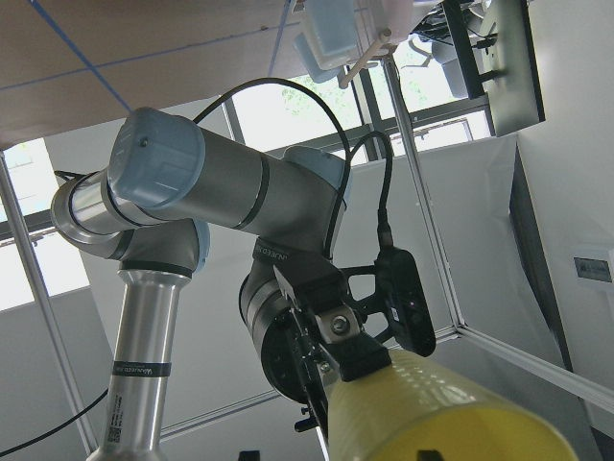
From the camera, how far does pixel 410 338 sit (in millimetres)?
331

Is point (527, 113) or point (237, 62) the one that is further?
point (237, 62)

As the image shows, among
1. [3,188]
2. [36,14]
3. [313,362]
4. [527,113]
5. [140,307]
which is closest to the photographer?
[313,362]

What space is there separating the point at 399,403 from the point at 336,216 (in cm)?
26.1

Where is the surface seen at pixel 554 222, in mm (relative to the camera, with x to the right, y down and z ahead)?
(1512, -65, 2723)

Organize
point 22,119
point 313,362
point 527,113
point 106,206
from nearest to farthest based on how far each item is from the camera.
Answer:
point 313,362, point 106,206, point 527,113, point 22,119

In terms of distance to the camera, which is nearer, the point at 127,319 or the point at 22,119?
the point at 127,319

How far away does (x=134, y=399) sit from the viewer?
54.7cm

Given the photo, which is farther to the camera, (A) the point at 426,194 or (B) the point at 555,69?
(B) the point at 555,69

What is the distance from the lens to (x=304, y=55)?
31.79 inches

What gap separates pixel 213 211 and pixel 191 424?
1.07 metres

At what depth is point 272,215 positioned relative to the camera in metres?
0.39

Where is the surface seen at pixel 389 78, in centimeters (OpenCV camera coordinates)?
(25.0, -47.4, 136.9)

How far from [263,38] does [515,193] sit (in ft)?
7.92

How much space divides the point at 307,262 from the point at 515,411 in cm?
11.2

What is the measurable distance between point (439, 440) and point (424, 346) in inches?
6.28

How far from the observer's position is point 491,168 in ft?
9.45

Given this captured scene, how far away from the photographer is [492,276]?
9.713 ft

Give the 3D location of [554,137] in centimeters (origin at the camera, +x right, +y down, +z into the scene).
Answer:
(139.6, -53.9, 252.2)

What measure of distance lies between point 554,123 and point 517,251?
2.880ft

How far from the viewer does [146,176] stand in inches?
12.60

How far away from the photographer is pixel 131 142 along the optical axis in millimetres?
316

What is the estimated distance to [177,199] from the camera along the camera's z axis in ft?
1.12
